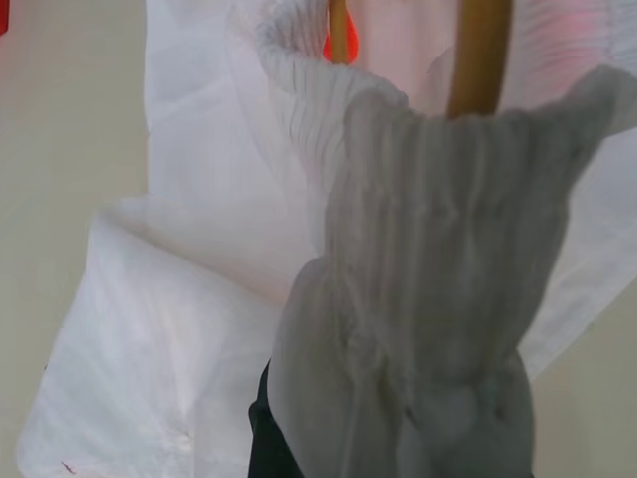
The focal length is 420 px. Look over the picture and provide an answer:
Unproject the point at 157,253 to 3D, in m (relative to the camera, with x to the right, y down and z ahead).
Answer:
(-0.075, 0.007, 0.195)

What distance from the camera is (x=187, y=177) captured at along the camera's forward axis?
214mm

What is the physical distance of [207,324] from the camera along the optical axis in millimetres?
177

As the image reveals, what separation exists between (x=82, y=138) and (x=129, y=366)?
186mm

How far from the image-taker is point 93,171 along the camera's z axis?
0.287 metres

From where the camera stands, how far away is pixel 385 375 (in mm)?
84

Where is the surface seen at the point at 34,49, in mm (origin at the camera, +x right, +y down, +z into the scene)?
(-232, -156, 343)

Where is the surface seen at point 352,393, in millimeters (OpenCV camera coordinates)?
(7, 30, 80)

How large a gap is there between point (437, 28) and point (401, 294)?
120 mm

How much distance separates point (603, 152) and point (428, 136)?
7.2 centimetres

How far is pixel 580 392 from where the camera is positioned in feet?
0.464

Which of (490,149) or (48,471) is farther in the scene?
(48,471)

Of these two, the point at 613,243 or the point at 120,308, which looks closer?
the point at 613,243

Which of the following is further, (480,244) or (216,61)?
(216,61)

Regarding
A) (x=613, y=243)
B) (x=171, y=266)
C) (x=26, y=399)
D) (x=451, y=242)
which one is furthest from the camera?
(x=26, y=399)

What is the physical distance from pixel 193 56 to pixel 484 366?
21.0cm

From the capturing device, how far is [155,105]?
0.765ft

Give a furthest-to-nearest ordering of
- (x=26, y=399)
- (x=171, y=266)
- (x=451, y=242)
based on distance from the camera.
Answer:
(x=26, y=399) > (x=171, y=266) > (x=451, y=242)

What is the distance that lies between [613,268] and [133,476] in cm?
22.1

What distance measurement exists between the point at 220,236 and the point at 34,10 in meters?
0.312

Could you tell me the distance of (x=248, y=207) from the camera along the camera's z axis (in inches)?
7.67

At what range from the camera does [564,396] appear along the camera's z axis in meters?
0.144

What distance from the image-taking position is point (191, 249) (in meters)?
0.198
